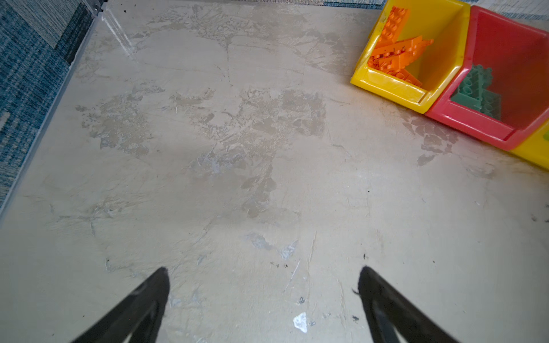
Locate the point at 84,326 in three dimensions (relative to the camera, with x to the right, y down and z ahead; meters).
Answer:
(-0.194, 0.164, 0.208)

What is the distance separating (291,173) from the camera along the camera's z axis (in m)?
0.277

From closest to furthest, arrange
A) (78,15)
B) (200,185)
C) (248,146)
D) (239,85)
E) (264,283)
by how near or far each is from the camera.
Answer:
(264,283) → (200,185) → (248,146) → (239,85) → (78,15)

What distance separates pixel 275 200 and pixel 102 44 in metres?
0.409

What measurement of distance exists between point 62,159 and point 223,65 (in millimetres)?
276

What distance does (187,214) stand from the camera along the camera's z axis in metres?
0.253

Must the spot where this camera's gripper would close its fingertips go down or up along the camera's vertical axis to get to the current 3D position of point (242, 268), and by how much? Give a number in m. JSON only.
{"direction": "down", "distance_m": 0.066}

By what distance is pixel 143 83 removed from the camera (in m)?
0.323

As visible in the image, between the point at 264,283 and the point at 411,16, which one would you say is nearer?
the point at 264,283

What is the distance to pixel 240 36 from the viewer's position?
371 mm

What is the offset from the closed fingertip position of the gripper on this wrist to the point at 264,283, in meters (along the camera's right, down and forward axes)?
(0.001, 0.080, 0.134)

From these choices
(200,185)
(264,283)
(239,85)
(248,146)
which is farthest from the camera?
(239,85)

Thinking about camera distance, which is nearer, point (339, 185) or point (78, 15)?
point (339, 185)

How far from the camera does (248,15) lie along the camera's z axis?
0.393 meters

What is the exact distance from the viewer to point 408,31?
0.356m

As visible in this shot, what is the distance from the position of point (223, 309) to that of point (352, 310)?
0.488ft

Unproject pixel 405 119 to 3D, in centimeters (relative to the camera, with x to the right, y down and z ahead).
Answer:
(23.6, -7.2, 31.7)

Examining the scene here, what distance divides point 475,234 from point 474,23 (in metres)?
0.285

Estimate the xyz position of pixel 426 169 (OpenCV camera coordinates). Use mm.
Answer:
(245, 6, 287)

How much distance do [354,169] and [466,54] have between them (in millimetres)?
206

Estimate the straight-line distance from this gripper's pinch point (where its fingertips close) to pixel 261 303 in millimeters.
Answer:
160

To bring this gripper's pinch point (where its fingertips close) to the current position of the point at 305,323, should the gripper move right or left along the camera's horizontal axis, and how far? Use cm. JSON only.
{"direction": "right", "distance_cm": 4.8}

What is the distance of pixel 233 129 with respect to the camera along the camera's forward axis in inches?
11.78

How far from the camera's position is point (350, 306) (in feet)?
0.732

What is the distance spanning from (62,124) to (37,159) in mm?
56

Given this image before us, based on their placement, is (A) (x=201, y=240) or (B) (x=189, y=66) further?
(B) (x=189, y=66)

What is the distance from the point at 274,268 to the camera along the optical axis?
23.4 centimetres
